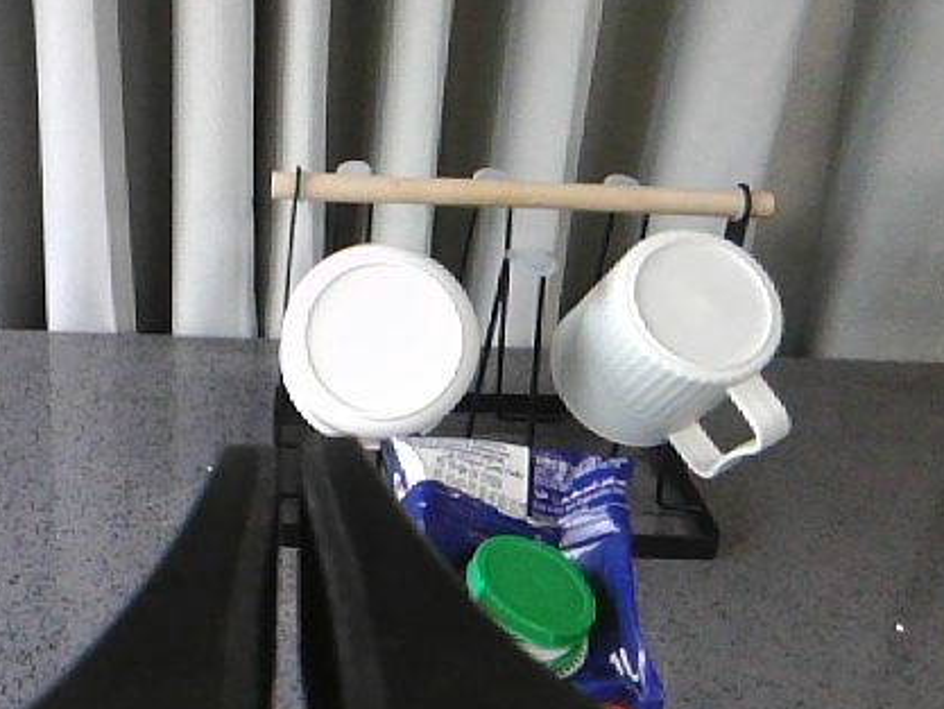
Would a 0.048 m slot accommodate the cup @ x=673, y=336 widthwise? Answer yes or no.
No.
camera to the cup @ x=673, y=336 distance pls
(Unit: meters) Number only.
0.483
